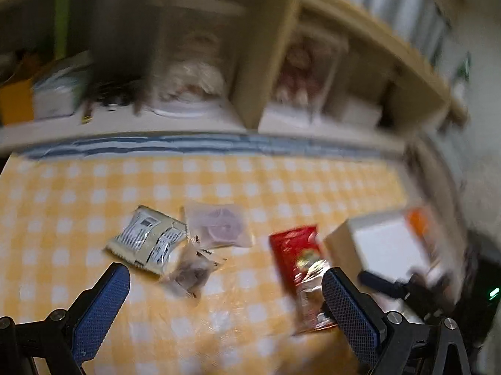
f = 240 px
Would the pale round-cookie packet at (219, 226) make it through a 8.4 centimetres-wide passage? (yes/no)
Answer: yes
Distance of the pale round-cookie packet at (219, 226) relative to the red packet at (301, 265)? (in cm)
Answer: about 9.9 centimetres
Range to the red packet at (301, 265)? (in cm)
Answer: about 24.5 centimetres
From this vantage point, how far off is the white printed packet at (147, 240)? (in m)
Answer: about 0.212 metres
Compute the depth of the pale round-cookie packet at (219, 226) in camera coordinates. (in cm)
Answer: about 25.7 centimetres
